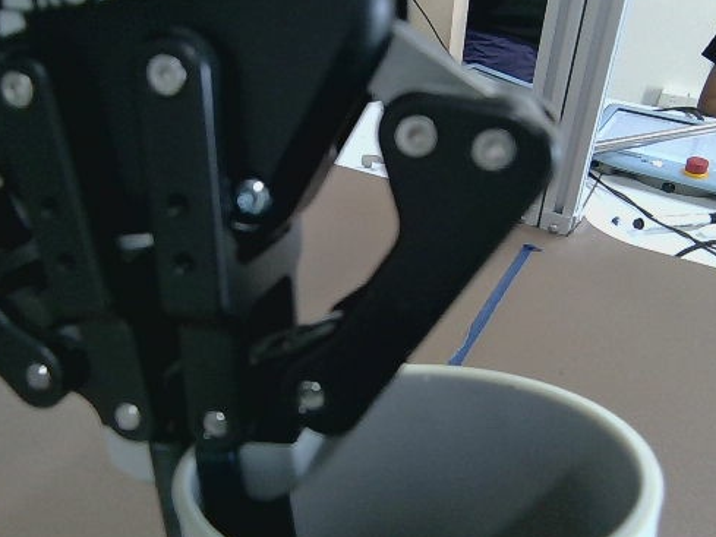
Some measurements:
Estimate depth: the spot at pixel <122, 479>. (in inches) A rough figure will do.
Answer: 17in
Is the spot at pixel <2, 63> further back in the scene than the spot at pixel <523, 387>? Reply YES or NO.
Answer: NO
Work out how far the spot at pixel <562, 479> is from the camera's viewpoint. (in inches) A rough figure will do.
Answer: 6in
Estimate the extra distance from the camera to the spot at pixel <655, 259> compared with the spot at pixel <125, 485>. (in inches) A rough figure will do.
Answer: 9in
Could you tell me how far apart the spot at pixel <19, 283> and the spot at pixel <655, 259> really are? (in inches) A rough figure will do.
Answer: 24in
